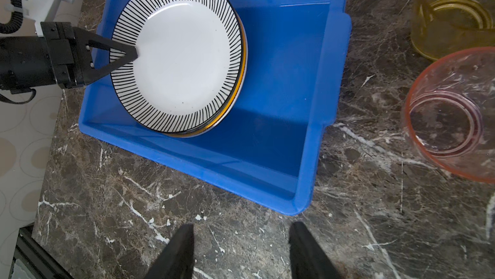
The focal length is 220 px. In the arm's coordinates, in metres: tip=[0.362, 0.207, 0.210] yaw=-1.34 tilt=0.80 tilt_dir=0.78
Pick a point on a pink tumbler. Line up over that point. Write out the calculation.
Pink tumbler: pixel (475, 120)
Spot straight below the gripper: (295, 196)
Gap right in the picture ≈ 0.152 m
Gap up in the picture ≈ 0.061 m
Picture right, in the arm's axes = (cos(yaw), sin(yaw)) = (cos(-1.34), sin(-1.34)) = (0.229, -0.973)
Picture up, in the arm's axes = (-sin(yaw), cos(yaw)) = (0.973, 0.229)
Move = gap right × picture right + gap up × picture up = 0.152 × (0.229, -0.973) + 0.061 × (0.973, 0.229) = (0.094, -0.134) m
Goal = tip + move = (0.362, 0.207) + (0.094, -0.134) = (0.456, 0.073) m
Distance to move = √(0.094² + (-0.134)²) = 0.164 m
Lined up to begin with (within 0.02 m)? 0.164 ≥ 0.02, so no
